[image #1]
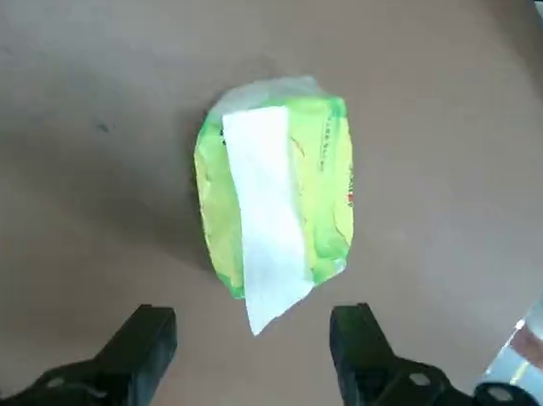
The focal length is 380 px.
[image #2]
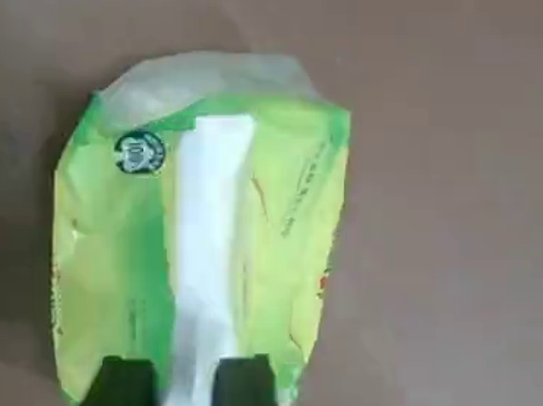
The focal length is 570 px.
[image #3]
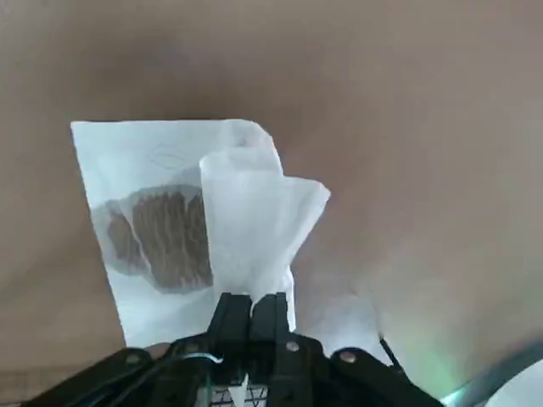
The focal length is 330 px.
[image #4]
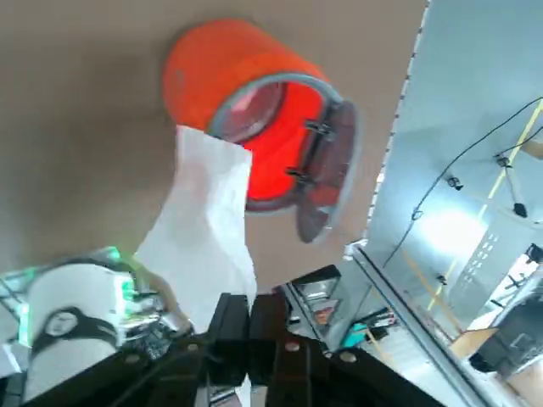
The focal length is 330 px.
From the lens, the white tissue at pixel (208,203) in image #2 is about 161 mm away.
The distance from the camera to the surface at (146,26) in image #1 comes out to 227 mm.
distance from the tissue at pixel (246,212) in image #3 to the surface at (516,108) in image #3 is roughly 150 mm
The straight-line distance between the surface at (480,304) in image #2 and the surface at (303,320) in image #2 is 180 mm.
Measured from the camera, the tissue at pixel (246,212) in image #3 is 153 mm away.
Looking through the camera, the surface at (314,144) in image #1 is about 243 mm away.
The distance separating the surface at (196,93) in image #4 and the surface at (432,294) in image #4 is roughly 3049 mm.
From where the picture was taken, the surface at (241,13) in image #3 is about 117 mm away.
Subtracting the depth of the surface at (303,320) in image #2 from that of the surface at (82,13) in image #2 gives -56 mm.
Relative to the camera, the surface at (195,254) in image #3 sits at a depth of 163 mm.
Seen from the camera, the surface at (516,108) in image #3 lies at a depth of 169 mm.
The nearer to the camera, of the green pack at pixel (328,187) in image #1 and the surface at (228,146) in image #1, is the surface at (228,146) in image #1.
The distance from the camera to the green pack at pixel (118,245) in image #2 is 181 mm.
